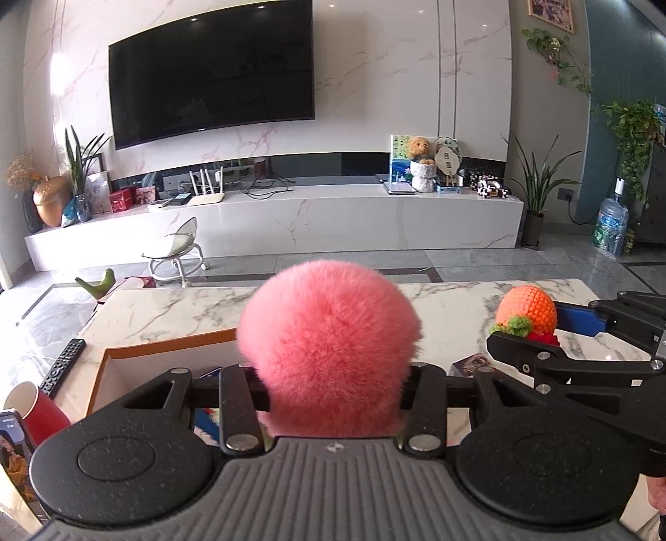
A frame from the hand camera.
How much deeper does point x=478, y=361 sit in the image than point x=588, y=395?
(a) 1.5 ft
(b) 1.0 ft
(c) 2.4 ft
(b) 1.0 ft
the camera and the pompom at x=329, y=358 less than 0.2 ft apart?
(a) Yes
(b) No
(b) No
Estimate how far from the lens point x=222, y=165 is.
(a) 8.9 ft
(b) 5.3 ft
(b) 5.3 ft
